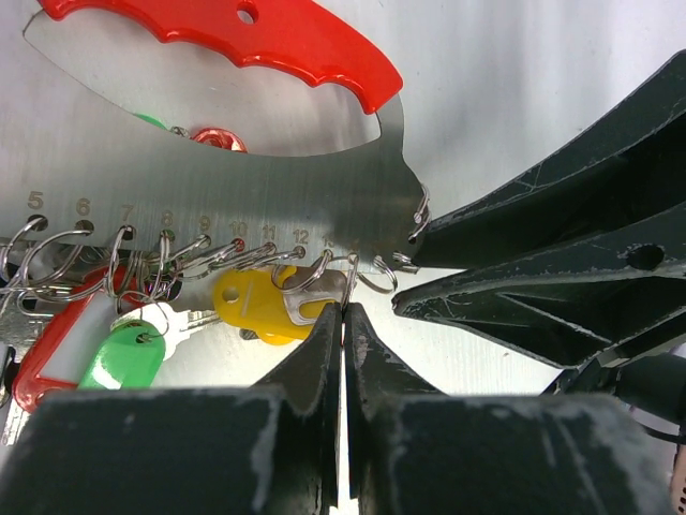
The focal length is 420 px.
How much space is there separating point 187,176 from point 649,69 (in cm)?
39.1

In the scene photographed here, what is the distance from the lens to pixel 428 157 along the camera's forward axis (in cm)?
20.6

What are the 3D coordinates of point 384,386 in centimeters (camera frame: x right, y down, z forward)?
(0.6, 2.4, 7.7)

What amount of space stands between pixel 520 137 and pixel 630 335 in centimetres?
14.4

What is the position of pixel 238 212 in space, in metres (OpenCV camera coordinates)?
(-0.035, -0.014, 0.130)

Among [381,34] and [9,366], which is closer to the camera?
[9,366]

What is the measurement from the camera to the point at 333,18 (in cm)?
13.9

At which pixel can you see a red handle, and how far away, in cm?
(268, 38), 12.8 cm

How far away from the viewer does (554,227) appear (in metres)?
0.16

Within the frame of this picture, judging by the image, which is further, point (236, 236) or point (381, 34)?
point (381, 34)

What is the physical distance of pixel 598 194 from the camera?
14.9cm

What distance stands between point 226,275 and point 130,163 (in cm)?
4.4

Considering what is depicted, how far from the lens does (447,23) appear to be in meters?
0.20

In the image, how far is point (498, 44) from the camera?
220mm

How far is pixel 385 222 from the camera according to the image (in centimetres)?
15.2

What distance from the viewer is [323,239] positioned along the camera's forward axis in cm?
14.2

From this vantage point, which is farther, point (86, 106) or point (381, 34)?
point (381, 34)

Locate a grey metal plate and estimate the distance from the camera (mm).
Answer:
(235, 193), 130 mm

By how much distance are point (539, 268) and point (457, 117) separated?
106mm
